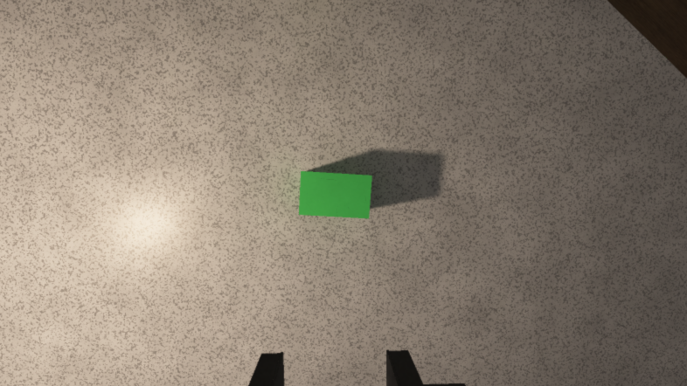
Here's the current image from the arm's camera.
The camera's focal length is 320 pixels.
In the picture from the camera on the wrist, what's the up/down difference between the block seen at (335, 195) and the gripper's direction line? Reply in plain English.
Answer:
Roughly 6.0 cm up.
Does the surface at (531, 315) appear on the left or right relative to the tool tip? Reply in plain English.
Answer:
Pretty sure it's right.
Relative to my fingertips, how far to the side is the surface at (68, 214)? Reply in plain English.
Answer:
I'd say 32.5 cm to the left.
In gripper-forward terms, how far away is the block seen at (335, 195) from the tips? Reply in plain English.
Answer:
Looks like 20.6 cm.
vertical offset of the surface at (68, 214) from the tool axis in the tool frame? Reply in plain English.
Answer:
Jog 3.4 cm up.
Find the distance between the surface at (68, 214) and the camera. Reply in plain English.
Answer:
The depth is 38.9 cm.
how far r the fingers from the surface at (337, 289)
Reply in plain English.
Answer:
28.8 cm away.
